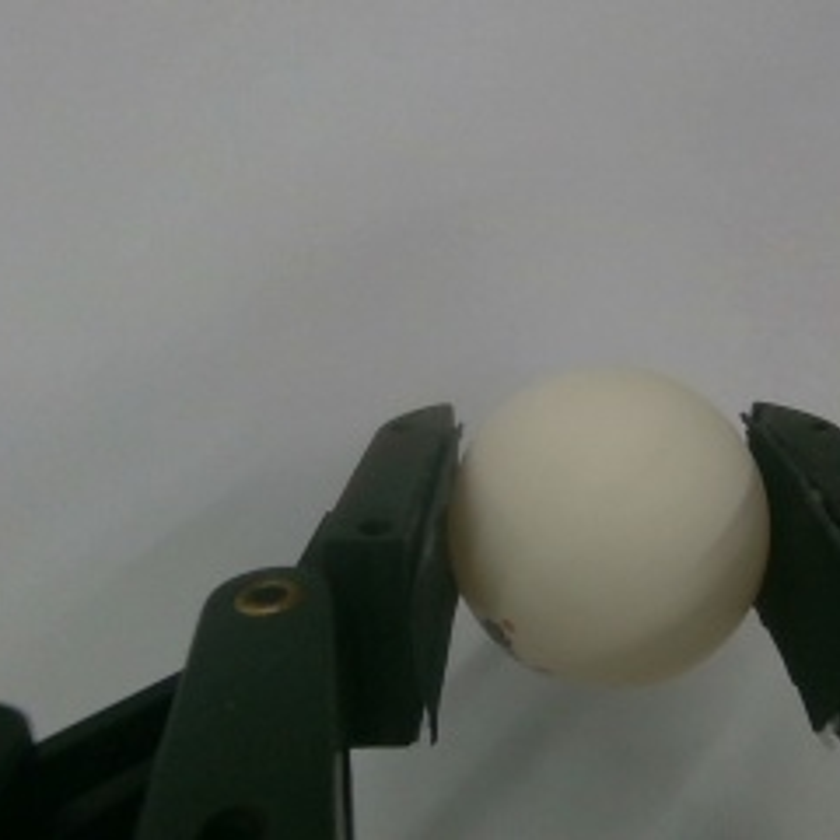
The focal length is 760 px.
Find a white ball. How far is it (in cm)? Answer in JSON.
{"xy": [607, 502], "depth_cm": 7.1}
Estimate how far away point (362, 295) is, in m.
0.177
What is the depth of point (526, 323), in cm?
17.7
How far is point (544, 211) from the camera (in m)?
0.198
